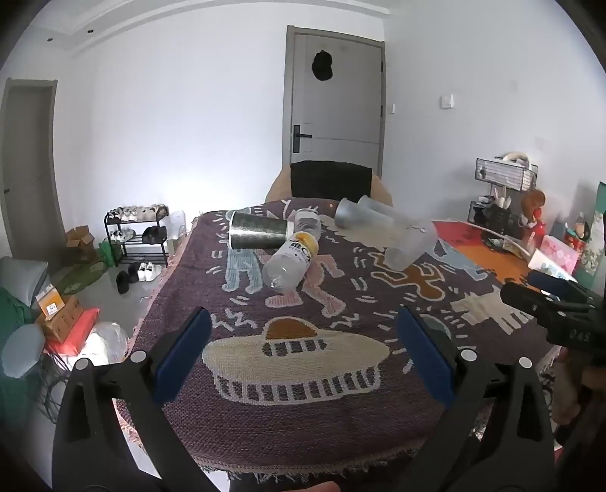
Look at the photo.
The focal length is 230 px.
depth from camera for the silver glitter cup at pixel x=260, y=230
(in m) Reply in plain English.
I'd estimate 0.48m.

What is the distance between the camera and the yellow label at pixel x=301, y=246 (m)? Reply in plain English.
0.40m or so.

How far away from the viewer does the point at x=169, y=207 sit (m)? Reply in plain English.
About 1.83m from the camera.

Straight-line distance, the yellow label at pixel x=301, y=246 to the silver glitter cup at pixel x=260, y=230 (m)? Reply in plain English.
About 0.13m apart.

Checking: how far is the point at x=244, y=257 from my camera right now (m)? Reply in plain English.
About 0.48m from the camera.

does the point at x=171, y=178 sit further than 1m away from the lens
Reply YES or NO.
YES

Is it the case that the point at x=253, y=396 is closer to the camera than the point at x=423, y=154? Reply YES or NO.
YES

